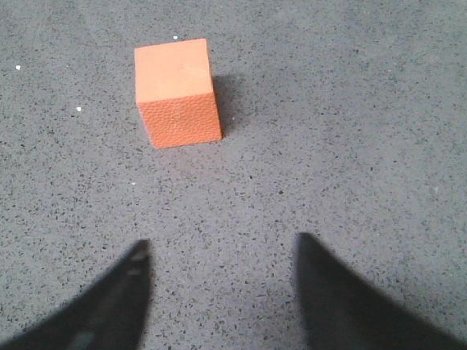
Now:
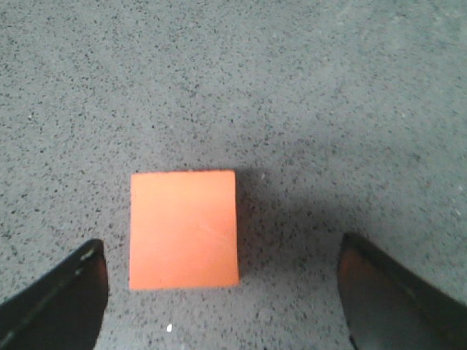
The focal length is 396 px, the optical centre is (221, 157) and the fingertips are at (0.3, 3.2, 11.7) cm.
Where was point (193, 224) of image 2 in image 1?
[178, 66]
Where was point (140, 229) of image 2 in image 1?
[142, 72]
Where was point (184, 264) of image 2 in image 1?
[173, 86]
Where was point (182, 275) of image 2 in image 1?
[172, 91]
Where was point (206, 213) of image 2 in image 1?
[188, 60]
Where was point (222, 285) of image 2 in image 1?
[201, 93]
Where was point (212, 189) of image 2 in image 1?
[191, 48]
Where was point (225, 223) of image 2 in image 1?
[201, 64]
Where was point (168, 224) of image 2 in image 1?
[161, 68]
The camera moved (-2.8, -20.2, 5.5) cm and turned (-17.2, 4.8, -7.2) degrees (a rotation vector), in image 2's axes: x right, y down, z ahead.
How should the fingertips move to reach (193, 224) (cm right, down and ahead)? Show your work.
Same point in image 1: (178, 66)
Lens distortion: small
Corrected for the turn = (178, 66) rotated by (17.2, -4.8, 7.2) degrees = (158, -83)
Parallax in y = -83 - 224 = -307 px
Pixels from centre = -83 - 157 = -240 px
Depth = (focal length * move down - pixels from centre * move ahead) / parallax = (396 * (-20.2) - (-240) * 5.5) / (-307) = (-7999.2 - (-1320)) / (-307) = -6679.2 / (-307) = 21.8 cm
Right of the camera = (x - centre x) * depth / focal length = (193 - 221) * 21.8 / 396 = -1.5 cm
Down from the camera = (y - centre y) * depth / focal length = (224 - 157) * 21.8 / 396 = 3.7 cm
From the fingertips = (right, down, depth) - fingertips = (-1.5, 3.7, 21.8) - (0.3, 3.2, 11.7) = (-1.8, 0.5, 10.1) cm
Between the fingers? no
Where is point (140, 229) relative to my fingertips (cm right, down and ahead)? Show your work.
Same point in image 1: (142, 72)
Lens distortion: small
Corrected for the turn = (142, 72) rotated by (17.2, -4.8, 7.2) degrees = (116, -82)
Parallax in y = -82 - 229 = -311 px
Pixels from centre = -82 - 157 = -239 px
Depth = (focal length * move down - pixels from centre * move ahead) / parallax = (396 * (-20.2) - (-239) * 5.5) / (-311) = (-7999.2 - (-1314.5)) / (-311) = -6684.7 / (-311) = 21.5 cm
Right of the camera = (x - centre x) * depth / focal length = (140 - 221) * 21.5 / 396 = -4.4 cm
Down from the camera = (y - centre y) * depth / focal length = (229 - 157) * 21.5 / 396 = 3.9 cm
From the fingertips = (right, down, depth) - fingertips = (-4.4, 3.9, 21.5) - (0.3, 3.2, 11.7) = (-4.7, 0.7, 9.8) cm
Between the fingers? no
